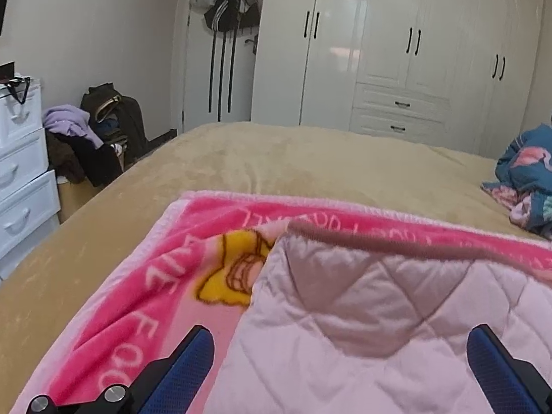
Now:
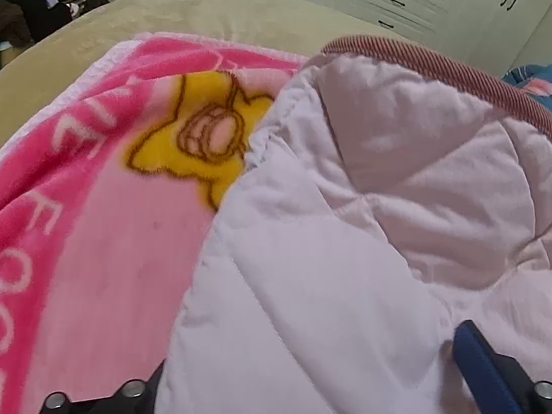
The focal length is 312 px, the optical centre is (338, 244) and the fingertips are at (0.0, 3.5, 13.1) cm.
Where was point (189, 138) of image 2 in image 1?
[234, 279]
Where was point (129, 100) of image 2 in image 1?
[191, 257]
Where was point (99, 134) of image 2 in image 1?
[175, 278]
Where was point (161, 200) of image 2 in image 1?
[220, 318]
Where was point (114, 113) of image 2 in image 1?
[183, 265]
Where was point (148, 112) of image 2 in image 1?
[204, 263]
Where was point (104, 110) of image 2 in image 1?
[175, 263]
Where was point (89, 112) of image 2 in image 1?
[165, 264]
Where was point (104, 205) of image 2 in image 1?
[185, 322]
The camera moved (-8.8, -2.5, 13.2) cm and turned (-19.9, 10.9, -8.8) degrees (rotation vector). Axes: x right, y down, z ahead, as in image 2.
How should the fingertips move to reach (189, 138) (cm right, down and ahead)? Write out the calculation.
Same point in image 1: (234, 279)
Lens distortion: too large to triangulate
Depth ~ 24.4 cm
Right of the camera ~ -13.3 cm
Down from the camera ~ -9.5 cm
Offset = (right, down, depth) - fingertips = (-13.3, -9.5, 24.4) - (0.0, 3.5, 13.1) = (-13.3, -13.0, 11.3) cm
Between the fingers? no
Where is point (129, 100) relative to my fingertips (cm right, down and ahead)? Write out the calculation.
Same point in image 1: (191, 257)
Lens distortion: too large to triangulate
Depth ~ 20.7 cm
Right of the camera ~ -18.5 cm
Down from the camera ~ -12.6 cm
Offset = (right, down, depth) - fingertips = (-18.5, -12.6, 20.7) - (0.0, 3.5, 13.1) = (-18.5, -16.1, 7.6) cm
Between the fingers? no
